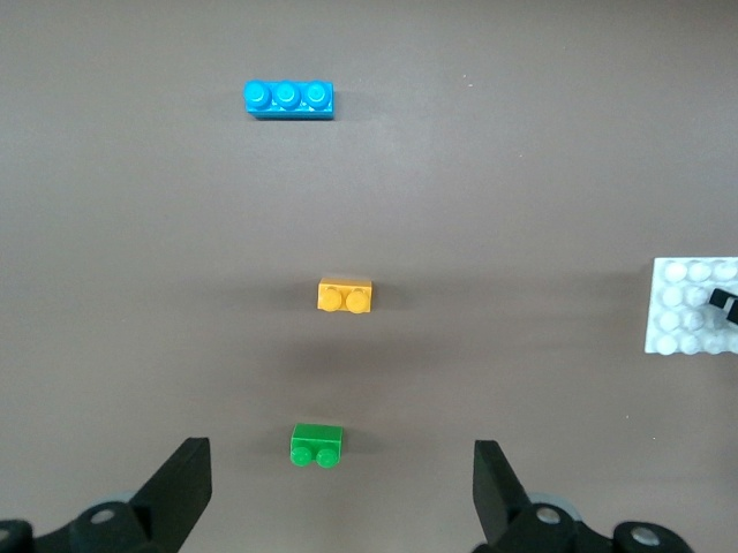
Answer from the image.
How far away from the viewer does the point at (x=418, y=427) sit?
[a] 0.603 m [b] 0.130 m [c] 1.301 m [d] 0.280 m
a

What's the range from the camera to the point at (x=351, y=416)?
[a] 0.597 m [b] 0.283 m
a

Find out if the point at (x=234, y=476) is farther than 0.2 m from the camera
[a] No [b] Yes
b

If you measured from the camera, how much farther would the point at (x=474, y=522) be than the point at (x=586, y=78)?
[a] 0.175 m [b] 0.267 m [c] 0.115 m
c

